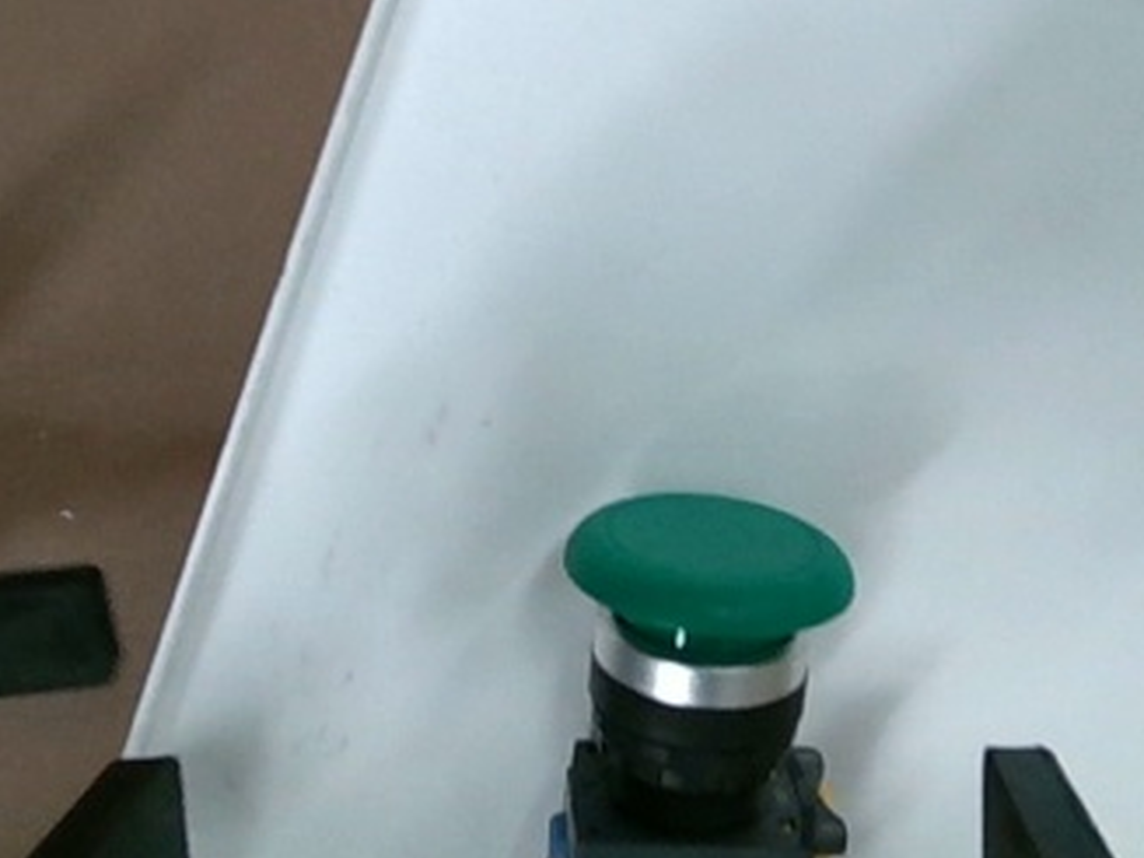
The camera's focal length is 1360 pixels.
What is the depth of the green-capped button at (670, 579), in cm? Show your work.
Actual span ≈ 3.8 cm
Endpoints: (572, 579), (851, 579)
Apparent span = 851 − 572 = 279 px
Depth = focal length × actual span / apparent span = 1360 × 3.8 / 279 = 18.5 cm
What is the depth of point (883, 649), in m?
0.220
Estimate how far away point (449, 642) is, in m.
0.210
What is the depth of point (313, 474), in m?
0.205
